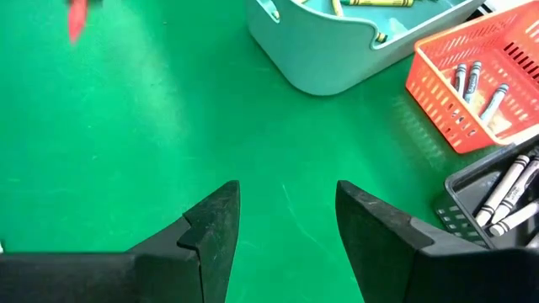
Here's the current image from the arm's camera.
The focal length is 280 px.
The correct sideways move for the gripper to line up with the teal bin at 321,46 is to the right.
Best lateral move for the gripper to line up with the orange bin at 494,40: right.
